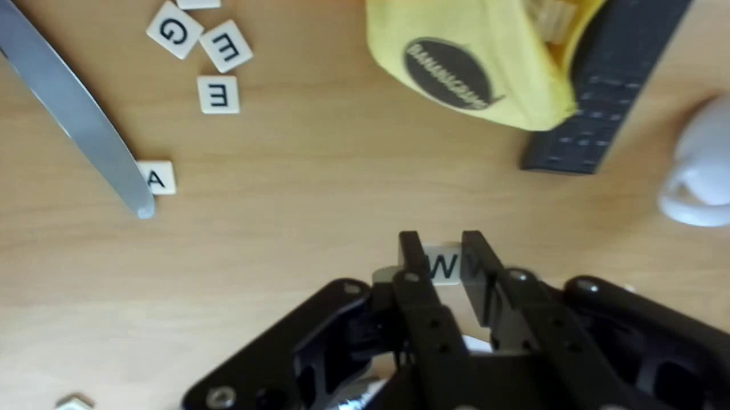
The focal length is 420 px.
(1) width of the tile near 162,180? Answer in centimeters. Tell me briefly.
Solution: Somewhere near 1.6 cm.
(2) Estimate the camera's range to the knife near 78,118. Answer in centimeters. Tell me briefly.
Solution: Somewhere near 20.5 cm.
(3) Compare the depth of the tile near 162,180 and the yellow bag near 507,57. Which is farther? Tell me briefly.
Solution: I think the tile.
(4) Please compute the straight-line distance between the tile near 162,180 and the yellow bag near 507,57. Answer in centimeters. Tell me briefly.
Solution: Around 18.7 cm.
